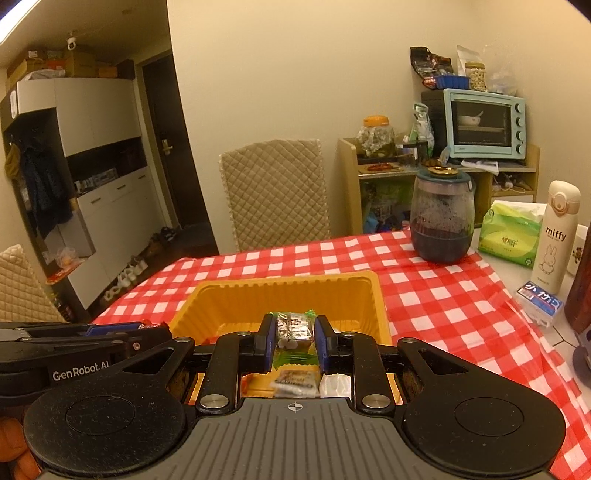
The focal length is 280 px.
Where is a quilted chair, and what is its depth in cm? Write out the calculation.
Location: (275, 192)
Endpoints: (226, 200), (326, 186)
Apparent size = sqrt((326 - 226)**2 + (200 - 186)**2) = 101 px
Real size ~ 42.6 cm
Distance from the camera = focal length * real size / apparent size = 280 * 42.6 / 101 = 118.1 cm
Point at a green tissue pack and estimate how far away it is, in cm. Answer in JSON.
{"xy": [512, 233], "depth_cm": 41.7}
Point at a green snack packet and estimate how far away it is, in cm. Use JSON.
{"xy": [294, 329], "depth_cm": 13.1}
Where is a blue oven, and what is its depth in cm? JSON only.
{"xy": [484, 124], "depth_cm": 89.4}
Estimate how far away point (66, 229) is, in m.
1.74
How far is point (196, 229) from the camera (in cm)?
310.3
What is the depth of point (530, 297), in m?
0.30
